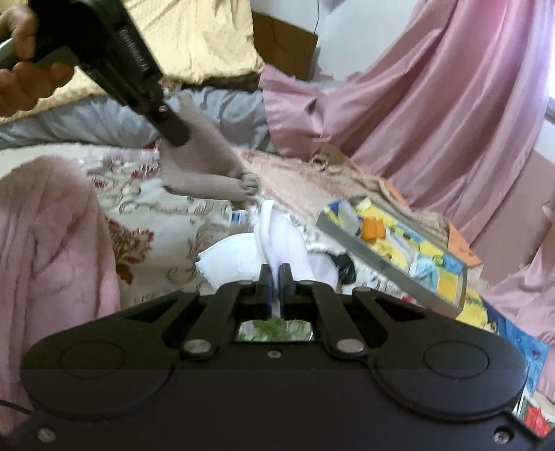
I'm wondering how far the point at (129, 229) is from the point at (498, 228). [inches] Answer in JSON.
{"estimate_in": 35.1}
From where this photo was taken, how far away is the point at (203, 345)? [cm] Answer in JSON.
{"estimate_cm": 5.7}
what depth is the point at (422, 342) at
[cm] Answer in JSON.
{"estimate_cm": 5.4}
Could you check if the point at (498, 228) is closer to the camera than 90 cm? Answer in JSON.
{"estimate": true}
